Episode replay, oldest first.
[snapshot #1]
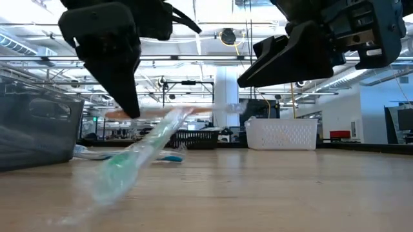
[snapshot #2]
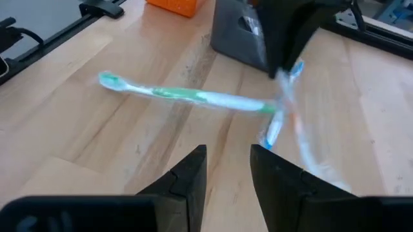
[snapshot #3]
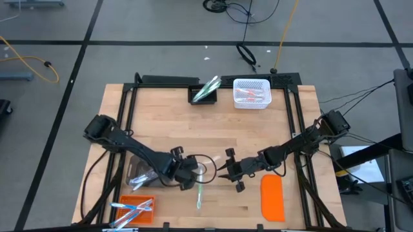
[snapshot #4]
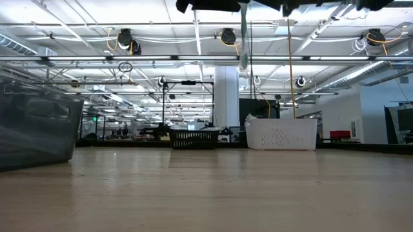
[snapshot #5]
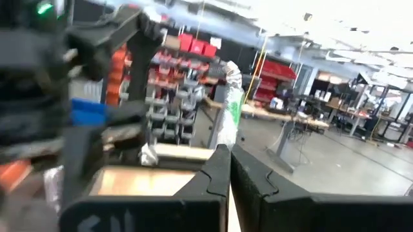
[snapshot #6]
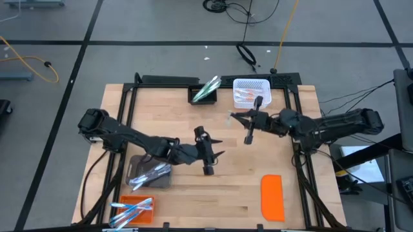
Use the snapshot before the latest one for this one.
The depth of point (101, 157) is 19 cm.
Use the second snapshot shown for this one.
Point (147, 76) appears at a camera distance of 26 cm.
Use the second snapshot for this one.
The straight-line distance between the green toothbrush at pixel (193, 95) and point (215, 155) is 8 cm.
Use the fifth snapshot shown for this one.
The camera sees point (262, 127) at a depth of 465 cm.
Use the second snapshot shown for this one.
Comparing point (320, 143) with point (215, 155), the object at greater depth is point (320, 143).
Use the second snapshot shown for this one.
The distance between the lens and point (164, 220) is 4 cm.
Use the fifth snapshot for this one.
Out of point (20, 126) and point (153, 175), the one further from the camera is point (153, 175).
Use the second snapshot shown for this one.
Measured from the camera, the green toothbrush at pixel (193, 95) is 24 cm away.
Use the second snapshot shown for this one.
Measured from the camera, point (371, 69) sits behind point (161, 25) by 6 cm.
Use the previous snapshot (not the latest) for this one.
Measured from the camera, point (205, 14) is 493 cm away.
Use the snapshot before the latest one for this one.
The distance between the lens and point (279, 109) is 278 cm.
